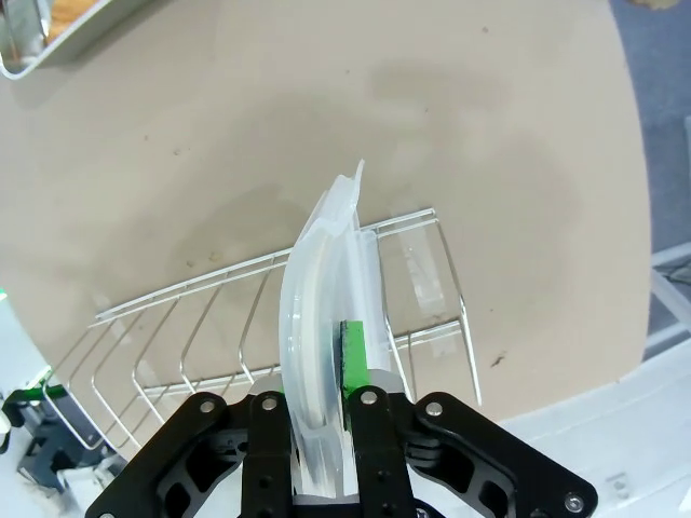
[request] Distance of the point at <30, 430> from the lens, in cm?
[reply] 177.0 centimetres
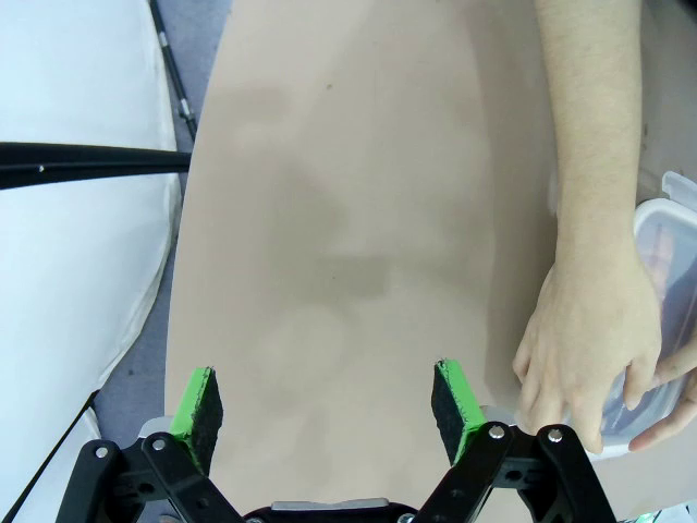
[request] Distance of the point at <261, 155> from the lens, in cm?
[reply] 23.8 centimetres
